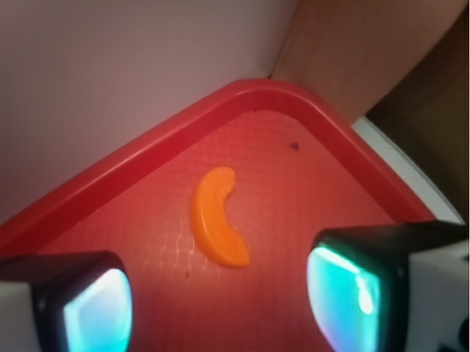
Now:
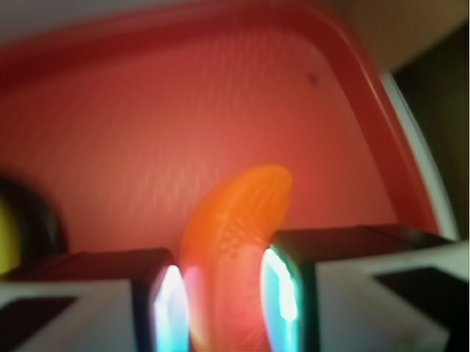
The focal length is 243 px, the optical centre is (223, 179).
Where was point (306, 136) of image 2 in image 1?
[306, 199]
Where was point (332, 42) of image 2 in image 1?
[302, 109]
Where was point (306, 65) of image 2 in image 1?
[285, 134]
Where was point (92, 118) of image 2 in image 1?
[115, 249]
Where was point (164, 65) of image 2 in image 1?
[163, 178]
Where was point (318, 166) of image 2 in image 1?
[325, 222]
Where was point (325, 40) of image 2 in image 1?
[295, 109]
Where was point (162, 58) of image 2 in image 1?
[160, 172]
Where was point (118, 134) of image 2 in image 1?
[143, 256]
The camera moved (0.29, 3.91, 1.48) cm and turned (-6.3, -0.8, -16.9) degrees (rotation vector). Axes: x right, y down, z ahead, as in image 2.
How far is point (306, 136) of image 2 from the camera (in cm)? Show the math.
Match in image 1: (306, 199)
Lens distortion: small
With the camera's turn undone = (306, 199) rotated by (6.3, 0.8, 16.9) degrees = (304, 196)
Parallax in y = 196 - 136 = 60 px
Pixels from centre = 196 - 179 = 17 px
Depth = (focal length * move down - pixels from centre * move ahead) / parallax = (243 * 3.91 - 17 * 1.48) / 60 = (950.13 - 25.16) / 60 = 924.97 / 60 = 15.4 cm
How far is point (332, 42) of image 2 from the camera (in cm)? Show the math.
Match in image 1: (302, 109)
Lens distortion: too large to triangulate
Depth ≈ 14.8 cm
